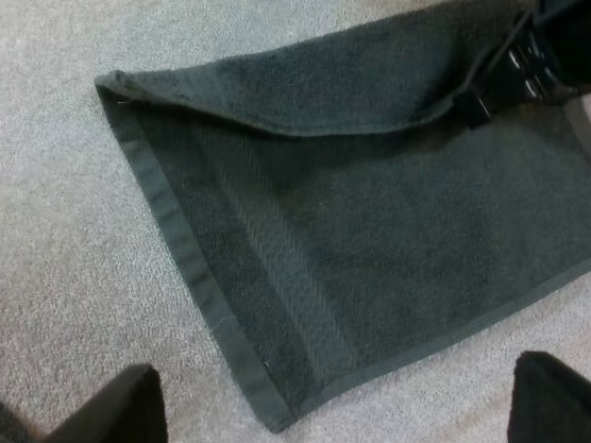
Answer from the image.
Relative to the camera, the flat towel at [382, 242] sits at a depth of 40.5 centimetres.
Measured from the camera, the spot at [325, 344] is 39.1 centimetres away.
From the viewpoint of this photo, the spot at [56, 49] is 42.3 centimetres away.
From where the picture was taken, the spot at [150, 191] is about 40.6 centimetres away.
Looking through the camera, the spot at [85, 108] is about 41.6 centimetres away.
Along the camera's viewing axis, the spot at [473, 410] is 38.7 centimetres out.
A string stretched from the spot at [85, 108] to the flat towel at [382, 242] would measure 20.5 centimetres.
